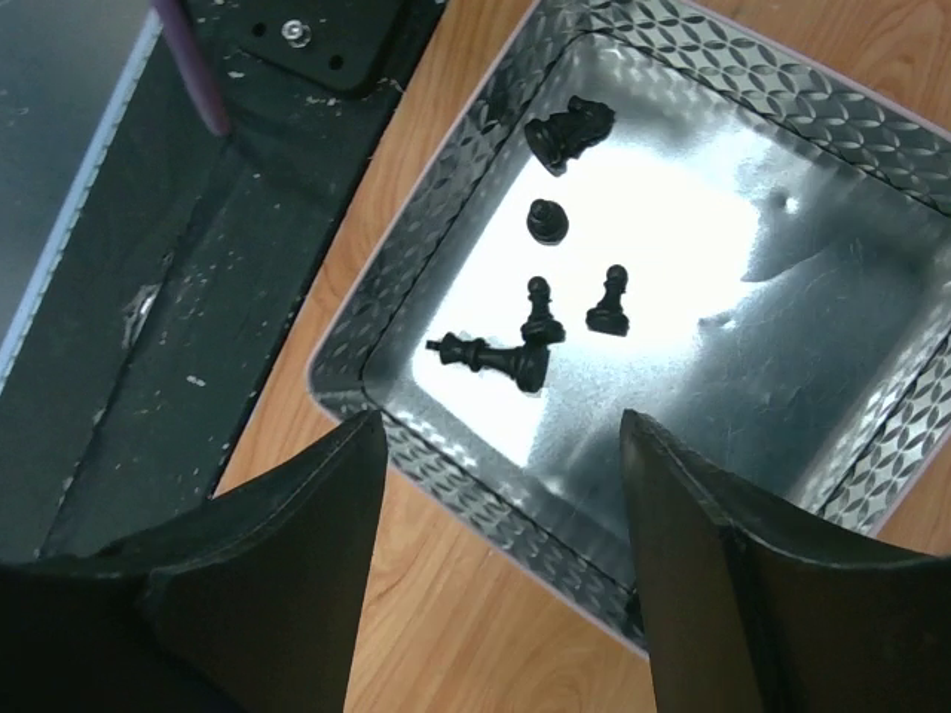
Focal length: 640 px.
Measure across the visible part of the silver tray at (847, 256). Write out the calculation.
Real span ≈ 17.7 cm
Edge pixels: (520, 563), (839, 79)
Apparent span = √((839 - 520)² + (563 - 79)²) = 580 px
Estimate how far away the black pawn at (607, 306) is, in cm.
23.7
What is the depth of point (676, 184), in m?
0.23
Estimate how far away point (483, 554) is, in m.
0.25
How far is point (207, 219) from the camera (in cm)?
27.8
